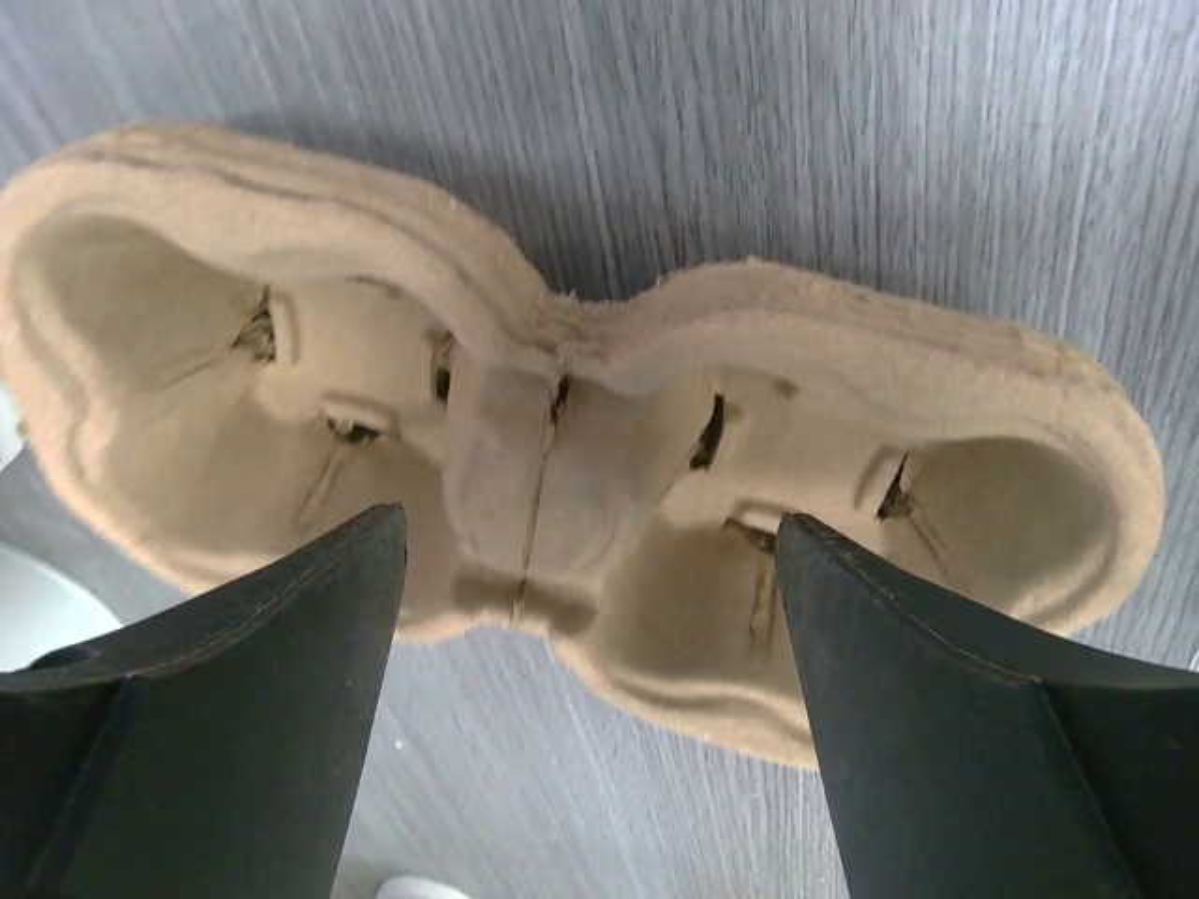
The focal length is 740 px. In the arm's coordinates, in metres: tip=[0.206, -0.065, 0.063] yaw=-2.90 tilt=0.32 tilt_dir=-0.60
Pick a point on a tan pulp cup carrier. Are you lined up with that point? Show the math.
Tan pulp cup carrier: at (562, 412)
Spot straight below the gripper: (588, 537)
Error right in the image ≈ -0.004 m
Error up in the image ≈ 0.029 m
Image right, in the arm's axes = (cos(yaw), sin(yaw)) = (cos(-2.90), sin(-2.90)) = (-0.971, -0.239)
Image up, in the arm's axes = (-sin(yaw), cos(yaw)) = (0.239, -0.971)
Move = error right * image right + error up * image up = -0.004 * (-0.971, -0.239) + 0.029 * (0.239, -0.971) = (0.011, -0.027) m
Goal = tip + move = (0.206, -0.065) + (0.011, -0.027) = (0.217, -0.092) m
Length of the move = sqrt(0.011^2 + (-0.027)^2) = 0.029 m
Lined up (within 0.02 m)? 0.029 >= 0.02, so no
